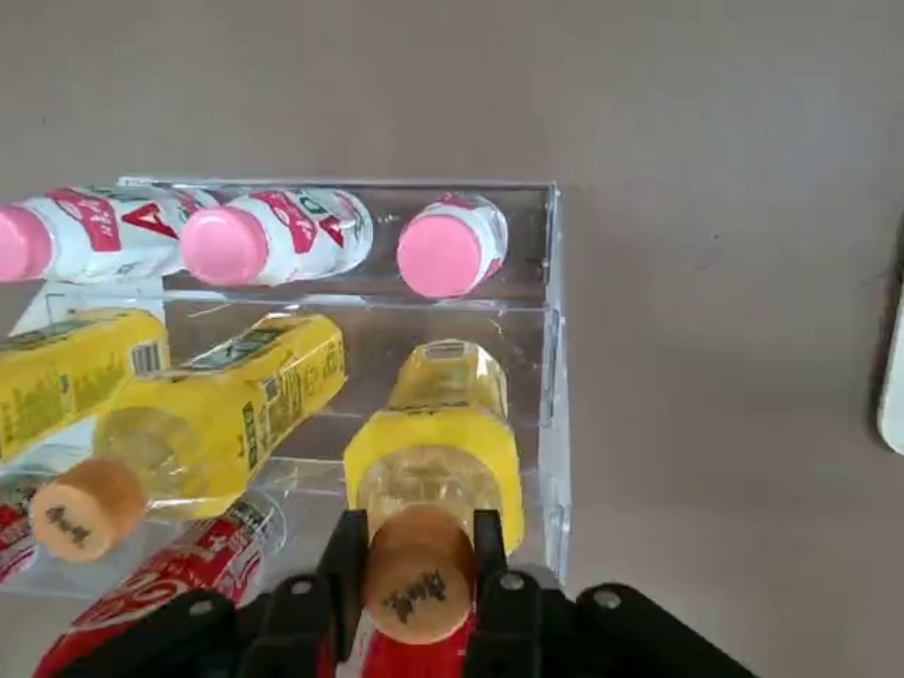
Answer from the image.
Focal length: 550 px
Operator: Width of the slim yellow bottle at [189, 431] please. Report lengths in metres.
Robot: Roughly 0.065 metres.
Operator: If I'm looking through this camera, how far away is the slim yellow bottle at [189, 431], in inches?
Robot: Roughly 8.6 inches.
